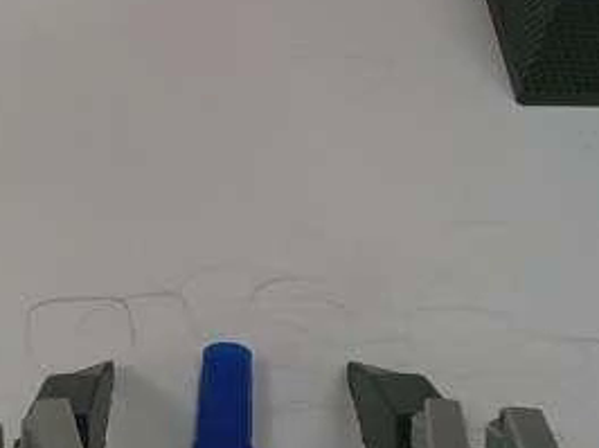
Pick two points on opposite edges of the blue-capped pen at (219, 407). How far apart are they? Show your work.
Actual size ≈ 1.3 cm
Edge pixels: (197, 407), (253, 407)
Apparent size = 253 − 197 = 56 px
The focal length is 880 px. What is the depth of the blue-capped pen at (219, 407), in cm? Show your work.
Depth = focal length × actual size / apparent size = 880 × 1.3 / 56 = 20.4 cm
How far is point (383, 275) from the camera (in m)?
0.247
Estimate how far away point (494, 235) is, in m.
0.254
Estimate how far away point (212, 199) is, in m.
0.262
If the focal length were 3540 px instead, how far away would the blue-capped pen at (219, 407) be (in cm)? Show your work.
Depth = focal length × actual size / apparent size = 3540 × 1.3 / 56 = 82.2 cm
